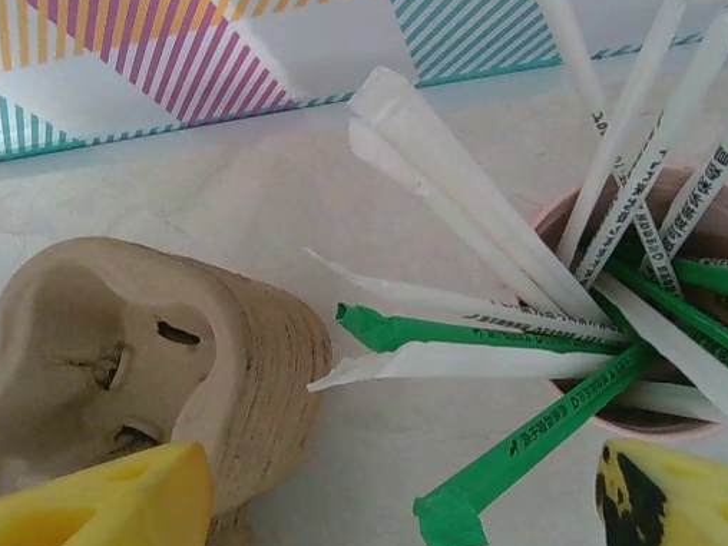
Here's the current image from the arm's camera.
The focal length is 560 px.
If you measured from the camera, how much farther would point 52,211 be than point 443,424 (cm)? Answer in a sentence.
Point 52,211 is 10.7 cm farther back.
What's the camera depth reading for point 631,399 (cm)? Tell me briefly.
19.2 cm from the camera.
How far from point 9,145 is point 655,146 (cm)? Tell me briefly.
Around 45.0 cm.
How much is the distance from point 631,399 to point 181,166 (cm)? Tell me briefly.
Around 31.7 cm, point to point.
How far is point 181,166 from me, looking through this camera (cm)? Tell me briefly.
39.0 cm from the camera.
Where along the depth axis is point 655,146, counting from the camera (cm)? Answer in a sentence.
I'd say 16.1 cm.
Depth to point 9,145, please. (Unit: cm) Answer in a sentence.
Point 9,145 sits about 43.3 cm away.
